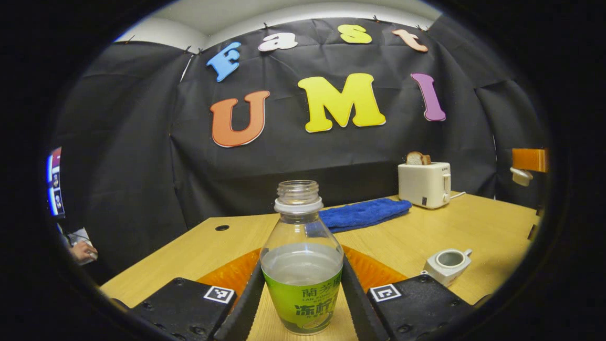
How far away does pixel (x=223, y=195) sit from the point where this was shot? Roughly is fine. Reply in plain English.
Maybe 66 cm.

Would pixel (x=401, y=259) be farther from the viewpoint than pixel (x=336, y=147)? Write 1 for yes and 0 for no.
0

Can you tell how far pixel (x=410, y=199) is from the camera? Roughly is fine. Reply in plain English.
Its depth is about 50 cm.

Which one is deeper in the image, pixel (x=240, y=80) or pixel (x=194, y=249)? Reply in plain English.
The more distant is pixel (x=240, y=80).

